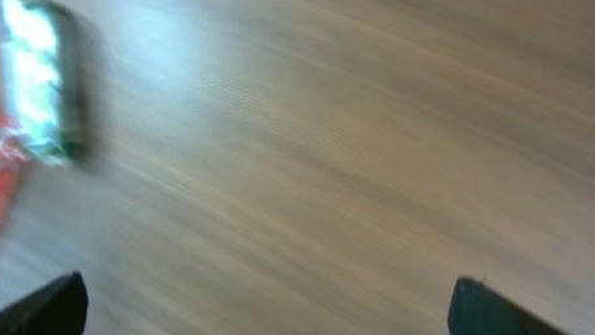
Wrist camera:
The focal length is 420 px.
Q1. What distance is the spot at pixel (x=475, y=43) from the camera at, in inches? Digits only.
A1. 9.0

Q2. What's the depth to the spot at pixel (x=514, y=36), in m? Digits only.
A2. 0.226

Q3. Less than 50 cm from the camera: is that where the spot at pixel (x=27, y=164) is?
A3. yes

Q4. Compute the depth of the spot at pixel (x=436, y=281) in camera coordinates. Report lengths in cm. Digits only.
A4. 23.4

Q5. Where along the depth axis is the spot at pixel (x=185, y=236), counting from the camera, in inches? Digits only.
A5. 9.9

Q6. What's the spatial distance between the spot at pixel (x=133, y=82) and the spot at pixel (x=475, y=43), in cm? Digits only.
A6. 19.9

